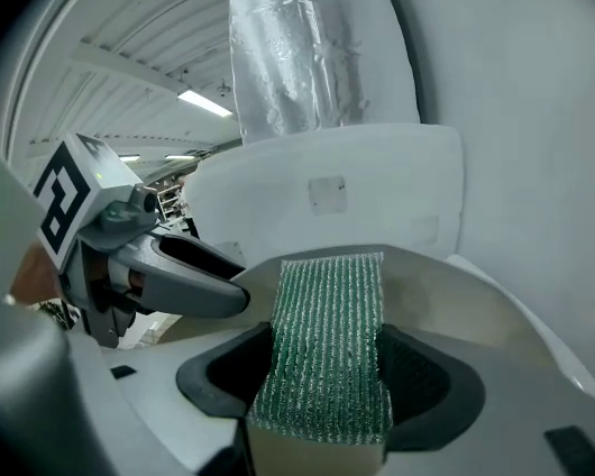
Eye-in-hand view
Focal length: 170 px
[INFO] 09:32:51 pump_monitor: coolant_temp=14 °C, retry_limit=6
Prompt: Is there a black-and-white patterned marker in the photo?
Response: Yes, there is a black-and-white marker on the left.

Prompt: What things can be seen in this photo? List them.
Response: Green scrubber, gripper jaws, a second gripper, black-and-white marker, white toilet-like fixture, ceiling lights

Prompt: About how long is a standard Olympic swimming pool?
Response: An Olympic swimming pool is 50 metres long.

Prompt: Which of the two, the scrubber @ x=330, y=336 or the spot at x=287, y=226, is further from the camera?
Response: I think the spot at x=287, y=226.

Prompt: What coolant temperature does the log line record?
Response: 14 °C

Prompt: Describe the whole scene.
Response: A gripper with dark pads holds a ribbed, sparkly green scrubbing pad in front of a white fixture that looks like a toilet. Another gripper with a black-and-white marker cube is at the left. Behind it are a white ceiling with lights and a plain pale wall on the right.

Prompt: I'm trying to tell which is farther from the camera, the spot at x=408, y=254 or the spot at x=406, y=143.
Response: The spot at x=406, y=143 is more distant.

